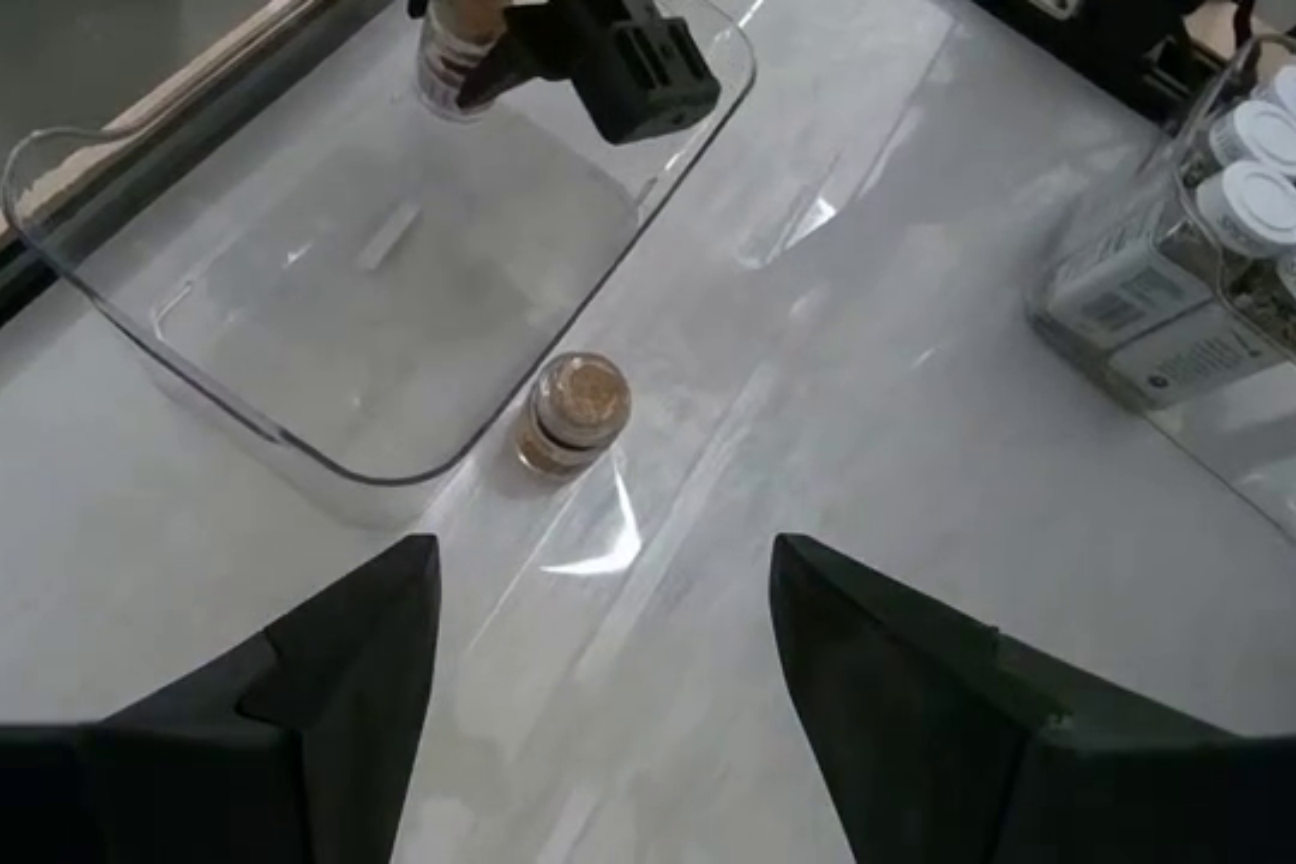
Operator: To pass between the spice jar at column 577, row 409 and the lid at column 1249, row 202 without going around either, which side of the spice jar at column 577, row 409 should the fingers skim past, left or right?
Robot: right
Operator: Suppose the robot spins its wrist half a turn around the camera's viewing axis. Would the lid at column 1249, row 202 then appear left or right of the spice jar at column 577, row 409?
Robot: left
